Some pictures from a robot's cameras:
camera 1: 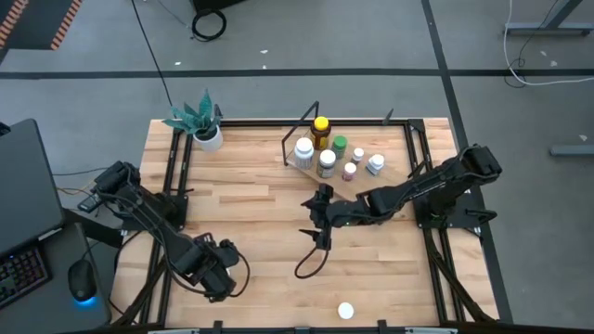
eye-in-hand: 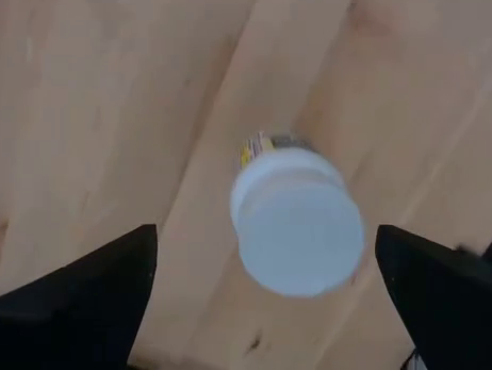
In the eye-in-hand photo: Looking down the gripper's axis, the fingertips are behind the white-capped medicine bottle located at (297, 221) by 0.8 cm.
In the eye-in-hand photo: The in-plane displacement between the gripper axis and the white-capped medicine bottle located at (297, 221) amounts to 0.9 cm right and 0.3 cm up.
